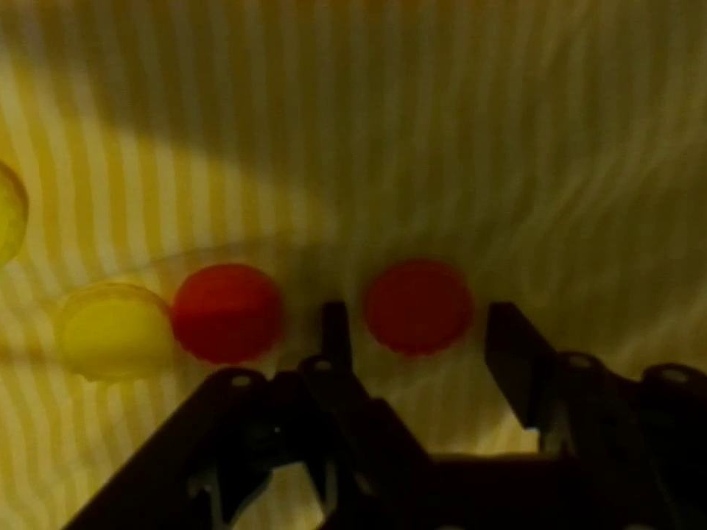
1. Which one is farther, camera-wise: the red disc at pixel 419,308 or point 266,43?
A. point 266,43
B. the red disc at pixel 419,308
B. the red disc at pixel 419,308
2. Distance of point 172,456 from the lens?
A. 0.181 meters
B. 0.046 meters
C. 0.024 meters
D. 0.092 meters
D. 0.092 meters
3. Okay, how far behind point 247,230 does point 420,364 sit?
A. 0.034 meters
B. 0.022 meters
B. 0.022 meters
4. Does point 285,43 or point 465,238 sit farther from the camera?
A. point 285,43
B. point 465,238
B. point 465,238
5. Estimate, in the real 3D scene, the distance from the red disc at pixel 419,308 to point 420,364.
0.021 meters.
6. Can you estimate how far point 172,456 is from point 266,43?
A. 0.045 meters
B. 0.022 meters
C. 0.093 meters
C. 0.093 meters
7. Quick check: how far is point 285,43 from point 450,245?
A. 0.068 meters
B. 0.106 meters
A. 0.068 meters
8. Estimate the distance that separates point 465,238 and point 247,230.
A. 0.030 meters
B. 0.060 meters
B. 0.060 meters
